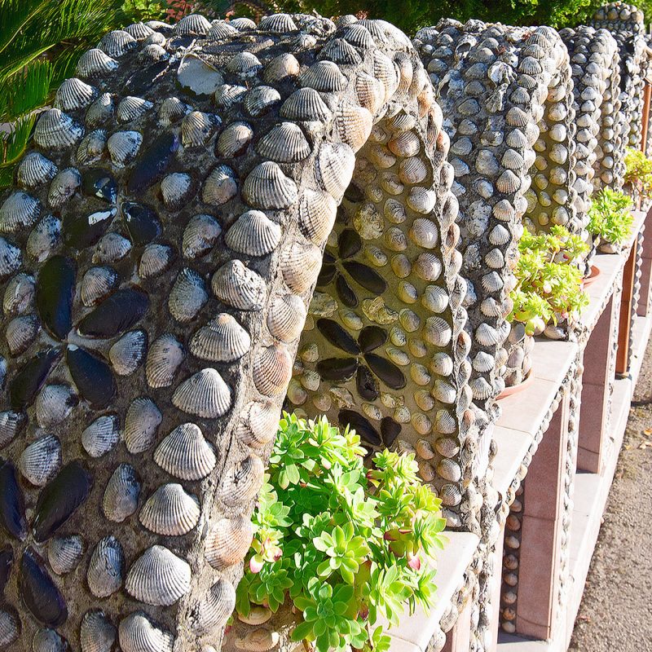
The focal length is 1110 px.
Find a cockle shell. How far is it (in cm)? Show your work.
Pixel: (186, 453)
Edges: (160, 442), (214, 466)
Apparent size = sqrt((214 - 160)**2 + (466 - 442)**2) = 59 px
Physical size ~ 3.2 cm
Distance from the camera = focal length * physical size / apparent size = 1110 * 3.2 / 59 = 60.2 cm
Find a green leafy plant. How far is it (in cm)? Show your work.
Pixel: (548, 279)
Edges: (537, 332), (558, 226)
Apparent size = sqrt((558 - 537)**2 + (332 - 226)**2) = 108 px
Physical size ~ 12.7 cm
Distance from the camera = focal length * physical size / apparent size = 1110 * 12.7 / 108 = 130.5 cm
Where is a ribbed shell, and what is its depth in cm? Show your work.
Pixel: (158, 577)
Edges: (125, 583), (190, 571)
Apparent size = sqrt((190 - 125)**2 + (583 - 571)**2) = 66 px
Physical size ~ 3.6 cm
Distance from the camera = focal length * physical size / apparent size = 1110 * 3.6 / 66 = 60.5 cm
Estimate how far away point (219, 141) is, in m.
0.654
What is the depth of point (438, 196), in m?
0.805
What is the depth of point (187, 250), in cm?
63.5
